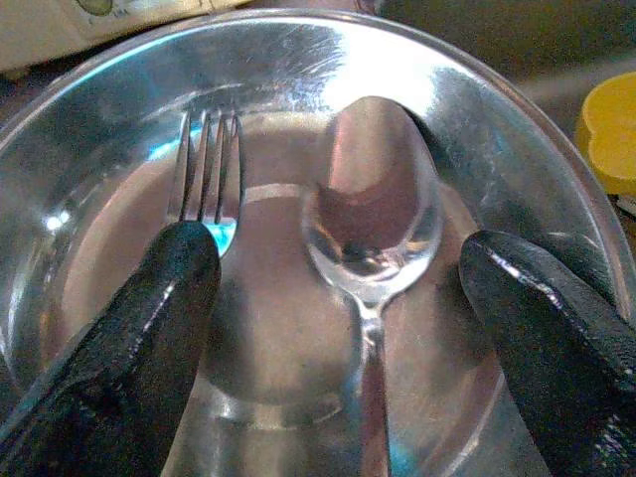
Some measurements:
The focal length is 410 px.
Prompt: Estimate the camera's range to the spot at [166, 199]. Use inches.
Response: Seen from the camera, the spot at [166, 199] lies at a depth of 5.1 inches.

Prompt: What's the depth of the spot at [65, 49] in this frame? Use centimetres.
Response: In this image, the depth of the spot at [65, 49] is roughly 23.0 centimetres.

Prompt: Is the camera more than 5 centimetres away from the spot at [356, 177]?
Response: yes

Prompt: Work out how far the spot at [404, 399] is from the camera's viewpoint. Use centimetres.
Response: Looking through the camera, the spot at [404, 399] is about 9.9 centimetres away.

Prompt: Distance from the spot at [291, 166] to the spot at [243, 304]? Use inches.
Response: Measured in 3D, the distance from the spot at [243, 304] to the spot at [291, 166] is 1.8 inches.

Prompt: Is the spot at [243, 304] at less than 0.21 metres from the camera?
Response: yes

